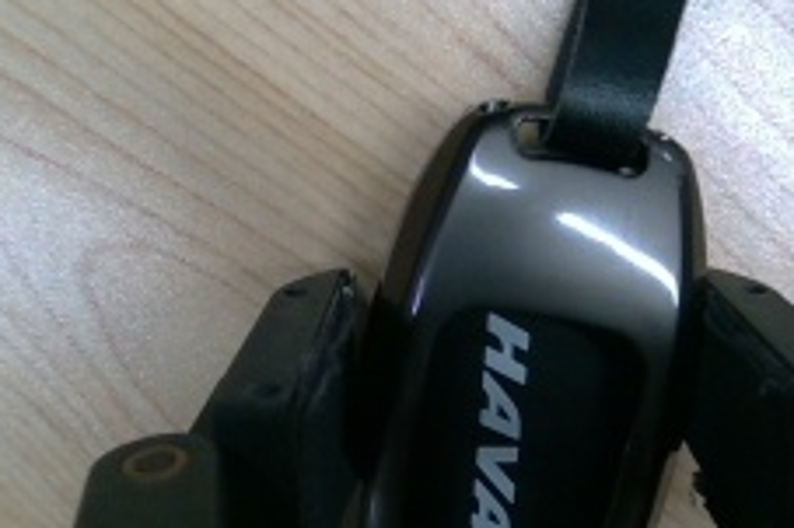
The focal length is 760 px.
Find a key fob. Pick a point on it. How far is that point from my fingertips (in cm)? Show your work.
Where the fingertips would meet: pixel (510, 327), depth ~ 11.2 cm
Key fob: pixel (515, 424), depth ~ 8.2 cm
Forward = object depth - fingertip depth = 8.2 - 11.2 = -3.0 cm
Right of the fingertips ~ -0.2 cm
Down from the fingertips ~ 0.9 cm
Straight-line distance = sqrt(forward**2 + right**2 + down**2) = sqrt((-3.0)**2 + (-0.2)**2 + 0.9**2) = 3.1 cm
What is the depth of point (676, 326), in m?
0.080
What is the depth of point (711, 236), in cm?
10.7
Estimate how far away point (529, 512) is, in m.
0.084
